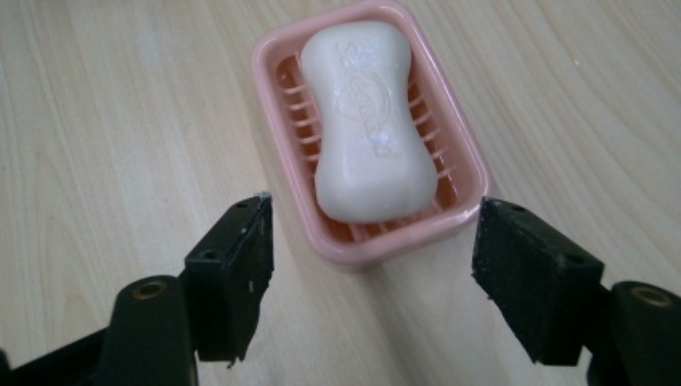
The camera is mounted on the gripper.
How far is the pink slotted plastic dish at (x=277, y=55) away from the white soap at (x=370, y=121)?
2.5 inches.
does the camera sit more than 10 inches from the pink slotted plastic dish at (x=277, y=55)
No.
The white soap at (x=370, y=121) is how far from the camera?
5.6 inches.
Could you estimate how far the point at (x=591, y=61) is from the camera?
7.9 inches.
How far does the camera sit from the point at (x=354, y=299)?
6.7 inches.
